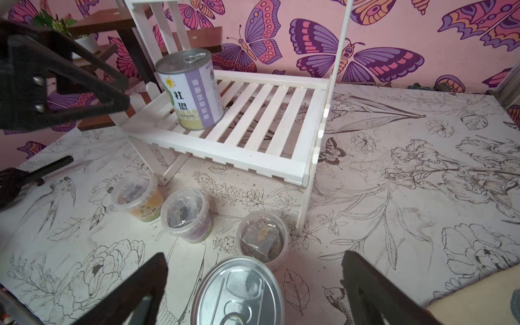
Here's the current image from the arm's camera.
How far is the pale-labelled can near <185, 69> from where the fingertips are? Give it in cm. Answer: 21.5 cm.
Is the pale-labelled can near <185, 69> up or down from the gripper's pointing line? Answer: Up.
